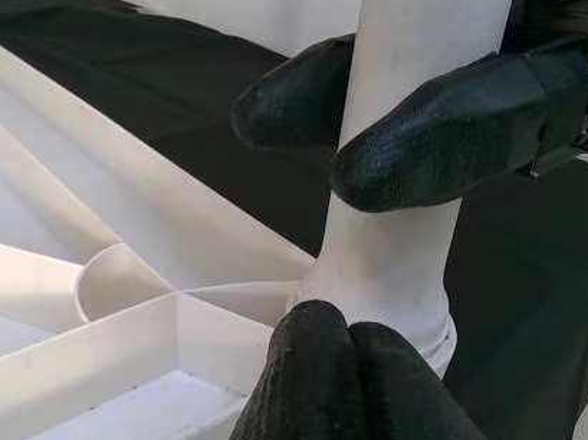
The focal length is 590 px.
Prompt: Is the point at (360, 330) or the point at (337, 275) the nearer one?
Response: The point at (360, 330)

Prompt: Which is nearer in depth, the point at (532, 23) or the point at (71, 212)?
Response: The point at (532, 23)

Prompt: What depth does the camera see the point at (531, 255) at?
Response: 329 mm

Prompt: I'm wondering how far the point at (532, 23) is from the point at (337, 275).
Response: 84 mm

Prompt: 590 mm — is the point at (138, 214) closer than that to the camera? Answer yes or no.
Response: Yes

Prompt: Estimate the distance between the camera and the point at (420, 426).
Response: 65 mm

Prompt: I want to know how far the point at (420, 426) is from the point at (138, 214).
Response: 242 mm

